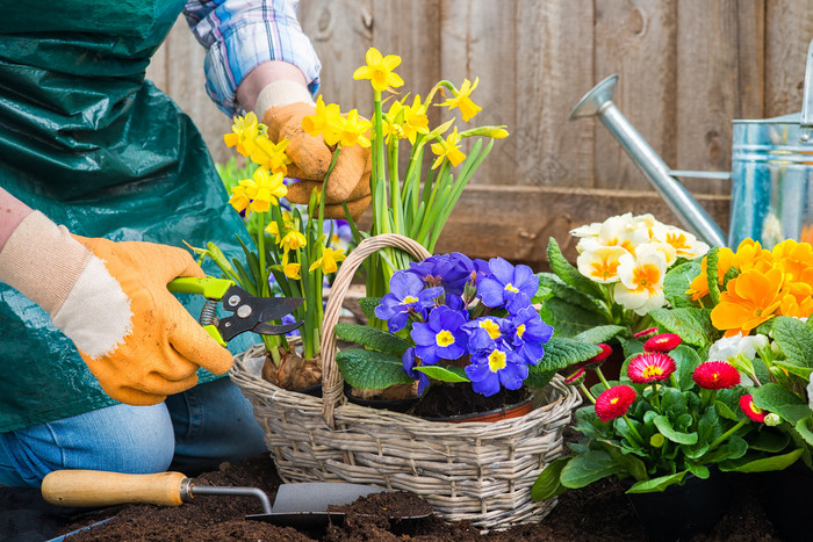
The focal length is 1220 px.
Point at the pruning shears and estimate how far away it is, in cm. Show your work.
Pixel: (239, 308)
Opposite edges: (166, 287), (300, 325)
Span in the image = √((300 - 166)² + (325 - 287)²) = 139 px
True span ≈ 10.8 cm
Depth = focal length × true span / span in the image = 1220 × 10.8 / 139 = 94.8 cm
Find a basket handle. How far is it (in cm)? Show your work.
Pixel: (335, 310)
Opposite edges: (323, 419), (381, 233)
Span in the image = √((381 - 323)² + (419 - 233)²) = 195 px
True span ≈ 15.1 cm
Depth = focal length × true span / span in the image = 1220 × 15.1 / 195 = 94.5 cm
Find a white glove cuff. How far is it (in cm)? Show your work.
Pixel: (281, 95)
Opposite edges: (254, 105), (307, 89)
Span in the image = √((307 - 254)² + (105 - 89)²) = 55 px
True span ≈ 5.1 cm
Depth = focal length × true span / span in the image = 1220 × 5.1 / 55 = 113.1 cm
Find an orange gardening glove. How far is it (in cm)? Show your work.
Pixel: (314, 152)
Opposite edges: (265, 87), (360, 216)
Span in the image = √((360 - 265)² + (216 - 87)²) = 160 px
True span ≈ 14.0 cm
Depth = focal length × true span / span in the image = 1220 × 14.0 / 160 = 106.8 cm
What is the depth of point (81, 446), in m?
1.159
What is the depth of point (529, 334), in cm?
91.7
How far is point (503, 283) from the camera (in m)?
0.941
